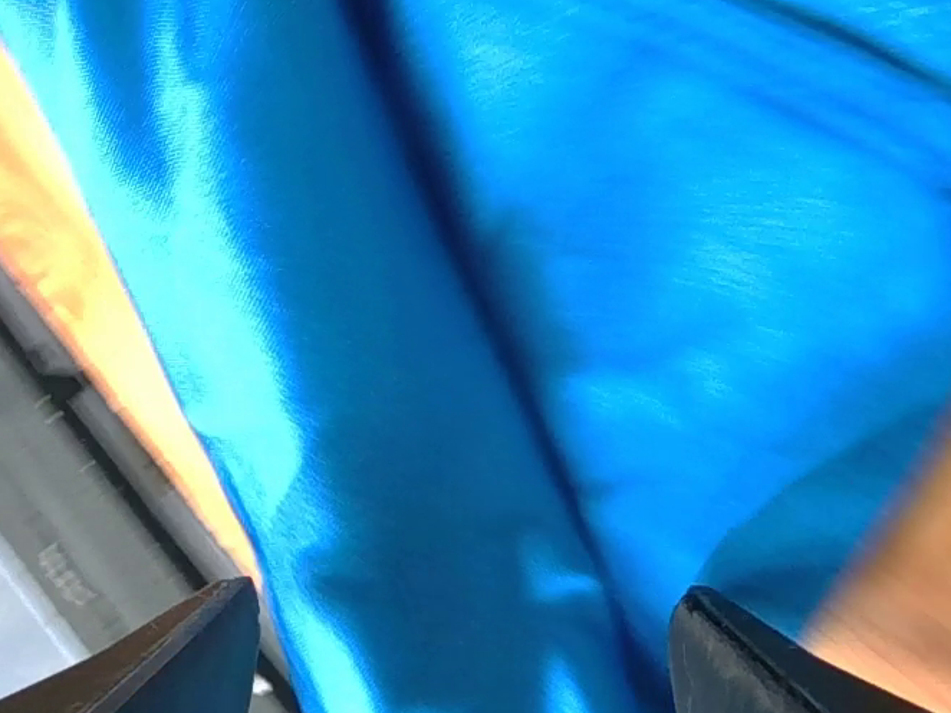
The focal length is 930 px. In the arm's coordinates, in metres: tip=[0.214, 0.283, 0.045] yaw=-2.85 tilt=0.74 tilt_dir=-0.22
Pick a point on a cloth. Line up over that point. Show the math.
Cloth: at (572, 239)
Where the gripper would land: (521, 550)
Error right in the image: about -0.002 m
Error up in the image: about 0.051 m
Image right, in the arm's axes = (cos(yaw), sin(yaw)) = (cos(-2.85), sin(-2.85)) = (-0.958, -0.287)
Image up, in the arm's axes = (-sin(yaw), cos(yaw)) = (0.287, -0.958)
Move = error right * image right + error up * image up = -0.002 * (-0.958, -0.287) + 0.051 * (0.287, -0.958) = (0.017, -0.048) m
New position = tip + move = (0.214, 0.283) + (0.017, -0.048) = (0.231, 0.235) m
Length of the move = sqrt(0.017^2 + (-0.048)^2) = 0.051 m
Lined up before the move (within 0.02 m)? 0.051 >= 0.02, so no
